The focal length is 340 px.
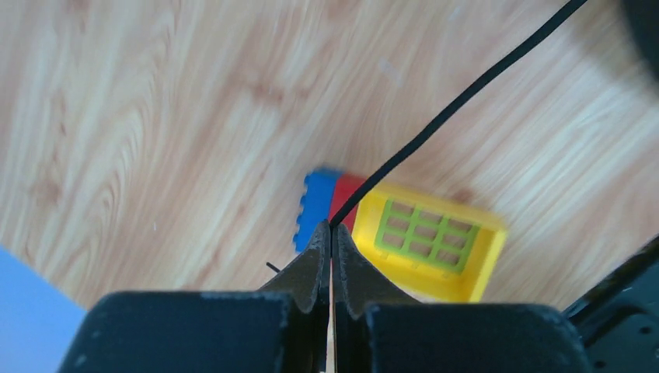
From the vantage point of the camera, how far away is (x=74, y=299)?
1.214 feet

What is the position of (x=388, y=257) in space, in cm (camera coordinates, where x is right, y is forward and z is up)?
(4.3, 27.0, -5.4)

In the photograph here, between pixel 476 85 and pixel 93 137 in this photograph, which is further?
pixel 93 137

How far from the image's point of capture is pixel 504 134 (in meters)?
0.23

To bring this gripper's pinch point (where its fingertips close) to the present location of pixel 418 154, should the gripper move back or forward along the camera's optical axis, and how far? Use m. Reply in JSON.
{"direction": "forward", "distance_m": 0.099}

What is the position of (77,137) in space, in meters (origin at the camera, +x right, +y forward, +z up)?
(-0.245, 0.315, 0.050)

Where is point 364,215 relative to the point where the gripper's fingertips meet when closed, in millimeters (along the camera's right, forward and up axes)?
(24, 115, -3)

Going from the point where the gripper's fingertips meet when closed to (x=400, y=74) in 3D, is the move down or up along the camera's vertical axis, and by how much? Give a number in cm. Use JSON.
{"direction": "up", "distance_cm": 9.9}

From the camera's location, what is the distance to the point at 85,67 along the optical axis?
29.4 cm

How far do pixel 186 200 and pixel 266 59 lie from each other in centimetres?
14.5

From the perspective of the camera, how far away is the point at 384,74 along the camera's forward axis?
0.788ft

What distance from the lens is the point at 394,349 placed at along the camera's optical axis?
32 mm

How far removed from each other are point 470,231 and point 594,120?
0.354ft

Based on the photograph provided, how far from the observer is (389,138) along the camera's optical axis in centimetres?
25.0

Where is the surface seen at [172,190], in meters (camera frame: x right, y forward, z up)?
(-0.148, 0.305, -0.001)

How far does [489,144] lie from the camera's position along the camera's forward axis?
23.6 centimetres

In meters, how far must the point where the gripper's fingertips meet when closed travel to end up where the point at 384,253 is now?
0.13

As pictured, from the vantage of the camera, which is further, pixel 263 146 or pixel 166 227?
pixel 166 227

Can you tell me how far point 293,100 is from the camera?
0.851 feet

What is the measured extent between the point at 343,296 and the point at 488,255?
176mm

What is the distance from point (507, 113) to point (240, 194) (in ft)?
0.71

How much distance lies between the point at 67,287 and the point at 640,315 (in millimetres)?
531

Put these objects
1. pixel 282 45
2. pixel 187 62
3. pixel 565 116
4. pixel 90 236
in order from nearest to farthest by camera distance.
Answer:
pixel 565 116, pixel 282 45, pixel 187 62, pixel 90 236

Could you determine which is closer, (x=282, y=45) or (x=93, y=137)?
(x=282, y=45)

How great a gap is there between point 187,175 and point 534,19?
288mm

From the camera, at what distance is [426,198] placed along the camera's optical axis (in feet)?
0.80

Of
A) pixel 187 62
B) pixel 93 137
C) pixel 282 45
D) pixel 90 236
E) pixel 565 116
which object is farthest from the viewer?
pixel 90 236
